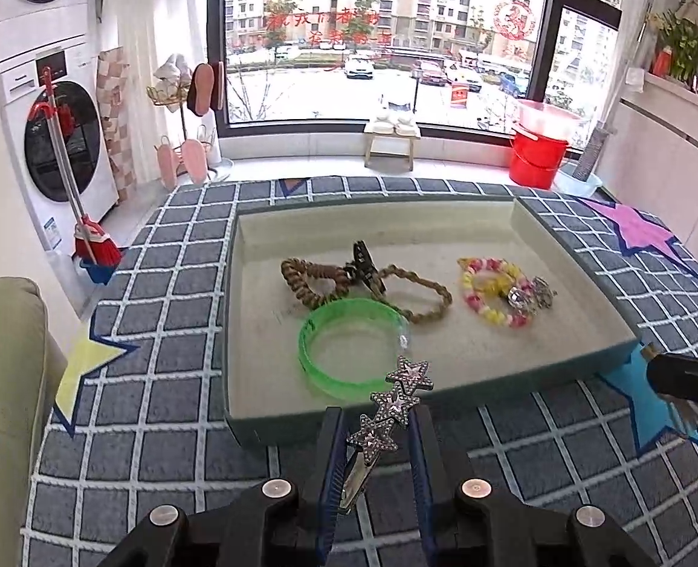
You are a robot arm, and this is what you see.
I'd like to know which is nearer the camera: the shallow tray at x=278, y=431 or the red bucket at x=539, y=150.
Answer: The shallow tray.
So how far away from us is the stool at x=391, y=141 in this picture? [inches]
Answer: 71.5 inches.
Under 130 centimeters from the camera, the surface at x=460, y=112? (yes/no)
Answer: No.
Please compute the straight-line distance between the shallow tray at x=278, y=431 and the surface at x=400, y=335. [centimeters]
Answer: 10.6 centimeters.
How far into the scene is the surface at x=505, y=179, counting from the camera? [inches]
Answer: 73.6 inches.
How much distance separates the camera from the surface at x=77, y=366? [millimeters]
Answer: 226 millimeters.
